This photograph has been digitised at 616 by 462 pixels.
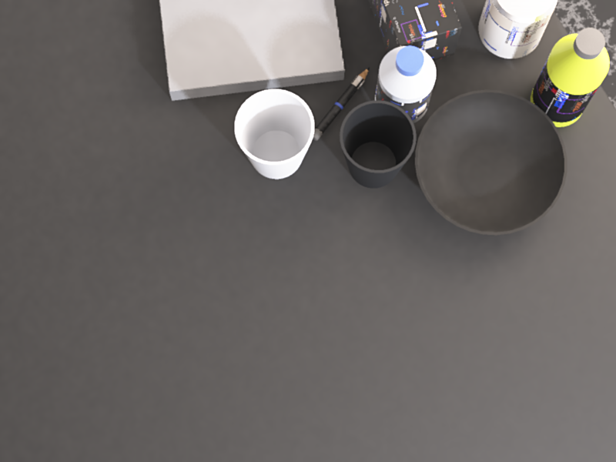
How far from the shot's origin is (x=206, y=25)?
1.455 metres

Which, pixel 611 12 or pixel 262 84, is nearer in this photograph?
pixel 262 84

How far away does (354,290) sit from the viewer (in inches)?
55.48

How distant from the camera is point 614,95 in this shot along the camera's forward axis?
2282 mm

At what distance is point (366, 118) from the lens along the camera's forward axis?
1389 mm

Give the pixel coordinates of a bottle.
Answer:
(571, 76)

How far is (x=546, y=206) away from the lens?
1.400 m

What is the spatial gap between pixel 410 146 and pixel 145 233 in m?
0.316

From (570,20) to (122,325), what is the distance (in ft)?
4.094

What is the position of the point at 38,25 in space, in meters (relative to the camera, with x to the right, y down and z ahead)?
(-0.317, -0.242, 1.488)

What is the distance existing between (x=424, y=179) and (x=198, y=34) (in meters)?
0.309

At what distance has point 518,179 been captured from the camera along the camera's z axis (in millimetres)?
1437

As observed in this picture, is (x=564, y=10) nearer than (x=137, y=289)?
No

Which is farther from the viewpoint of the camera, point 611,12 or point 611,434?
point 611,12

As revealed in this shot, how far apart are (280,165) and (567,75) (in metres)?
0.317

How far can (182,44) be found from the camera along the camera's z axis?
1.450m

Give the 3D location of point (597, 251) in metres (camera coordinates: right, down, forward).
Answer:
(0.326, 0.023, 1.421)

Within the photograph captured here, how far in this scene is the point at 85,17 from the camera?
1.491 metres
